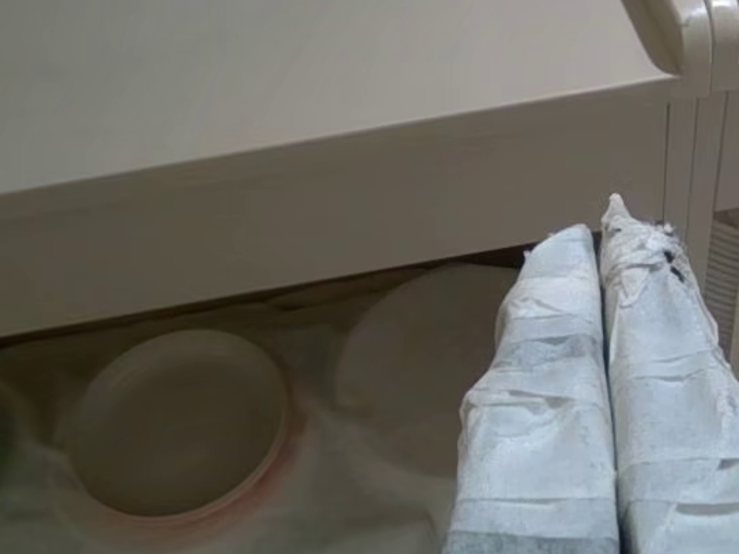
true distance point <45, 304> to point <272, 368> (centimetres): 37.0
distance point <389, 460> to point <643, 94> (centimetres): 45.9
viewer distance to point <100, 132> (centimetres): 44.6
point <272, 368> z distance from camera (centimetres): 83.8
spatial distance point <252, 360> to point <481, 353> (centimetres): 21.4
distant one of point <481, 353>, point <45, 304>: point <481, 353>
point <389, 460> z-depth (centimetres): 76.9
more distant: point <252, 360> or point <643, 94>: point <252, 360>
